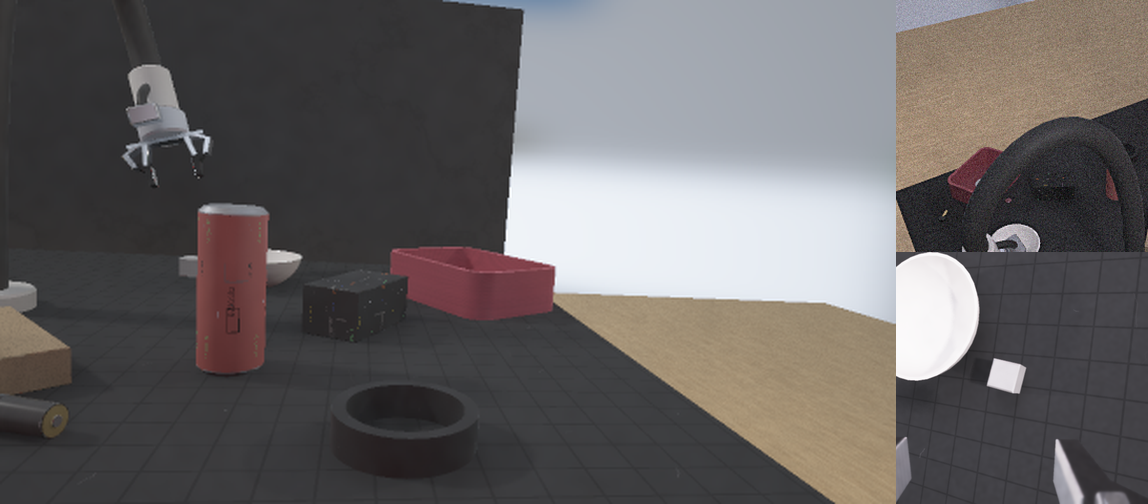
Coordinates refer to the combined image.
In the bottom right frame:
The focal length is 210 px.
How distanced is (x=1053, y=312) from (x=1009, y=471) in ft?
0.537

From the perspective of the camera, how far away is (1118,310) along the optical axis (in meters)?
0.198

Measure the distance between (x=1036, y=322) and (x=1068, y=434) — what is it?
0.113 metres

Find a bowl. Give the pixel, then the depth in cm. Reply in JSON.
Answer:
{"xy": [924, 317], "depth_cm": 24.3}

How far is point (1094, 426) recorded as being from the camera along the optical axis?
19.5 cm

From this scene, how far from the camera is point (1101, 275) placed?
204 millimetres

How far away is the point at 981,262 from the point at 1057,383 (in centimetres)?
16.0

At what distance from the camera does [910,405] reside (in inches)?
9.54

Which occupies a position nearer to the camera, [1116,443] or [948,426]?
[1116,443]

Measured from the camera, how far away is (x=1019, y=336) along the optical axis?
0.218 m

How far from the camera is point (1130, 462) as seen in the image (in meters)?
0.187

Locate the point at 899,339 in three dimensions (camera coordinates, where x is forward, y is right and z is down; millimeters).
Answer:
(234, -144, -45)

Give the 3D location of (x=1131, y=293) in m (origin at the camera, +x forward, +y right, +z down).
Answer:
(0.197, 0.097, -0.076)

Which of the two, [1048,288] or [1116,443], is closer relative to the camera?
[1116,443]

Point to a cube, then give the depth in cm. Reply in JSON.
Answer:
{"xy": [1006, 376], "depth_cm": 19.0}

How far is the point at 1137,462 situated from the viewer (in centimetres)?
18.6

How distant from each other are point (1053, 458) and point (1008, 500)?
63 millimetres

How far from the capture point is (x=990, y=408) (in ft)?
0.719
